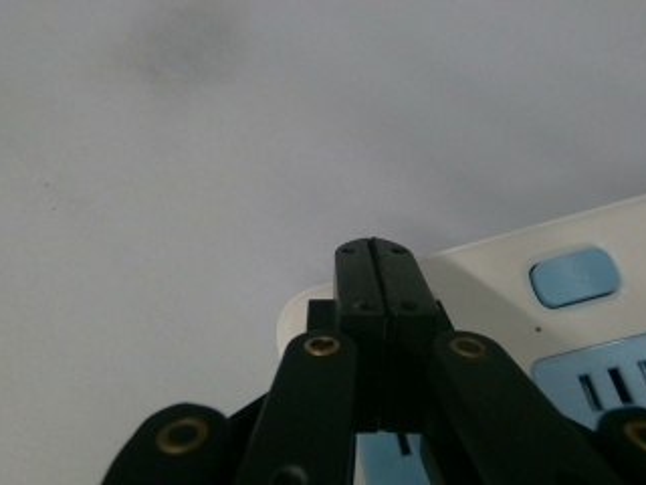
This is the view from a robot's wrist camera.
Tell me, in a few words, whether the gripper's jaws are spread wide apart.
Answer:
No, they're closed together.
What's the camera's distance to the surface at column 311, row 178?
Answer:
15.7 cm
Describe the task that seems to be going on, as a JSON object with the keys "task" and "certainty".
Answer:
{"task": "operating a power strip, perhaps pressing its button", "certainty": "low"}
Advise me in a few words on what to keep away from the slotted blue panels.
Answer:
Liquids and loose metal
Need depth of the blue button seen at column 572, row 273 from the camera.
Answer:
10.3 cm
